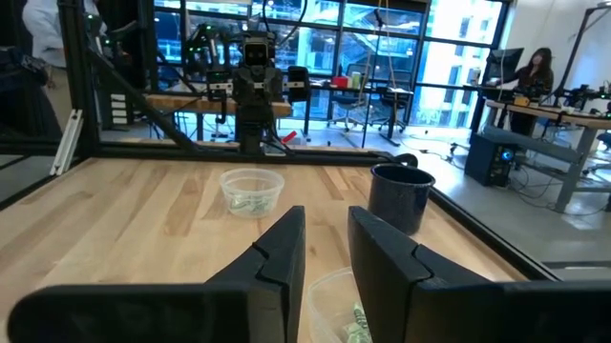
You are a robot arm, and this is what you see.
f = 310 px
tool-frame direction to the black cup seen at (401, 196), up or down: down
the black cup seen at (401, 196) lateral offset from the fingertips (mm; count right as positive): 134
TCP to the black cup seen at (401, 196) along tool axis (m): 0.324
